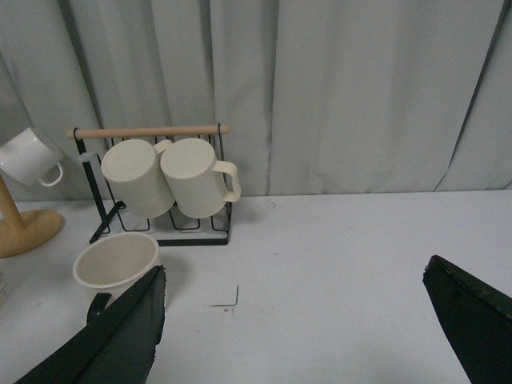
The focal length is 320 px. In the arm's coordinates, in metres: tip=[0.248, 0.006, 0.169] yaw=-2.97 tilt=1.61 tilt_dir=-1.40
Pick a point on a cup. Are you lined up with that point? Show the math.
Cup: pixel (193, 170)
Where the gripper would land if lowered straight down: below the image
Gap right in the image ≈ -0.094 m
Gap up in the image ≈ 0.307 m
Image right, in the arm's axes = (cos(yaw), sin(yaw)) = (cos(-2.97), sin(-2.97)) = (-0.985, -0.171)
Image up, in the arm's axes = (-sin(yaw), cos(yaw)) = (0.171, -0.985)
Move = gap right * image right + gap up * image up = -0.094 * (-0.985, -0.171) + 0.307 * (0.171, -0.985) = (0.145, -0.286) m
New position = tip + move = (0.248, 0.006) + (0.145, -0.286) = (0.393, -0.280) m
Distance to move = sqrt(0.145^2 + (-0.286)^2) = 0.321 m
Lined up (within 0.02 m)? 0.321 >= 0.02, so no
